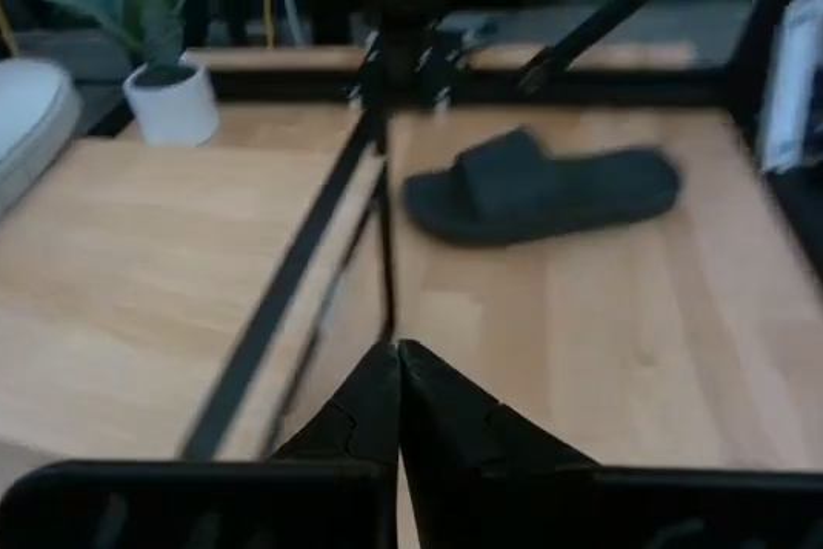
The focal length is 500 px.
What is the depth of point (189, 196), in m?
0.274
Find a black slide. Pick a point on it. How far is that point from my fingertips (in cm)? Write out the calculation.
Where the fingertips would meet: pixel (384, 368), depth ≈ 11.0 cm
Black slide: pixel (513, 194), depth ≈ 41.4 cm
Ahead = object depth - fingertip depth = 41.4 - 11.0 = 30.4 cm
Right of the fingertips ≈ 13.5 cm
Down from the fingertips ≈ -9.2 cm
Distance = √(ahead² + right² + down²) = √(30.4² + 13.5² + (-9.2)²) = 34.5 cm
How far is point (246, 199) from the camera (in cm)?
26.8
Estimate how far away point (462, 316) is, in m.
0.383
